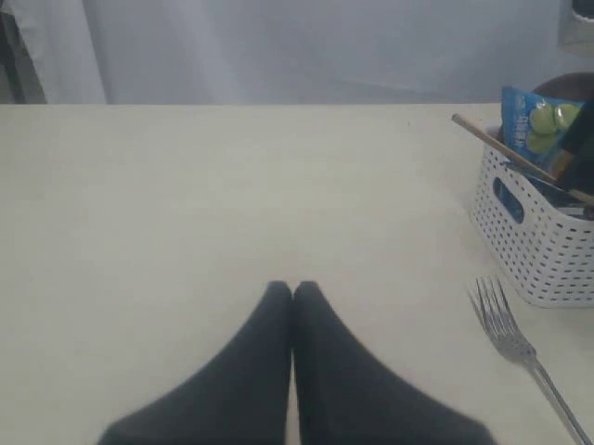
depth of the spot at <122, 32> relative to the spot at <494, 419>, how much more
It's 0.432 metres farther away.
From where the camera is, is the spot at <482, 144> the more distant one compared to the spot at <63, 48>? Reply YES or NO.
NO
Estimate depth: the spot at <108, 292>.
0.358 metres, roughly.
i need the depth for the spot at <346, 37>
Maybe 0.748 metres.
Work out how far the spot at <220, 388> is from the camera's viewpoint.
I'd estimate 0.066 metres.
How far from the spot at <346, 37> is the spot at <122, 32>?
Roughly 0.353 metres.
